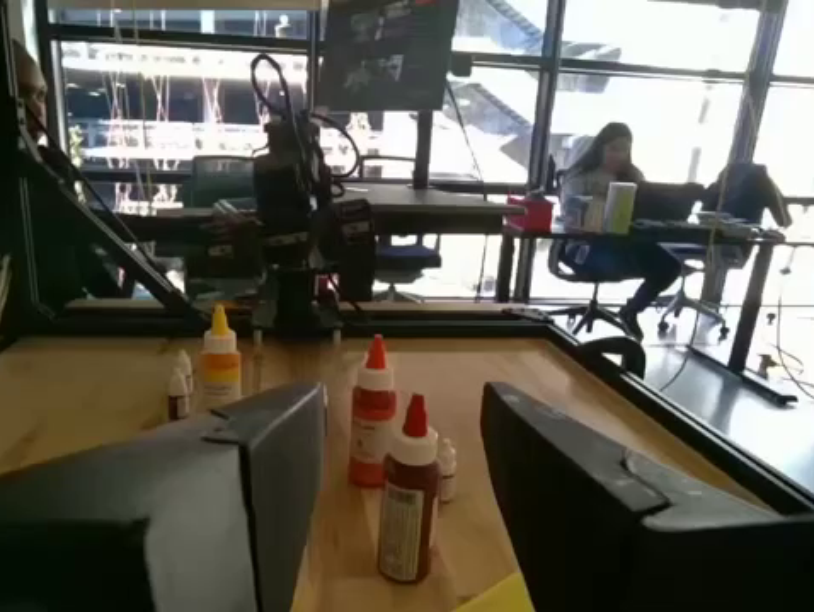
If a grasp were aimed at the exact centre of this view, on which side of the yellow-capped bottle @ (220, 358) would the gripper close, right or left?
Right.
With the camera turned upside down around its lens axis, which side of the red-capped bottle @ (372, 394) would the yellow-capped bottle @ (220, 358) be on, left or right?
Right.
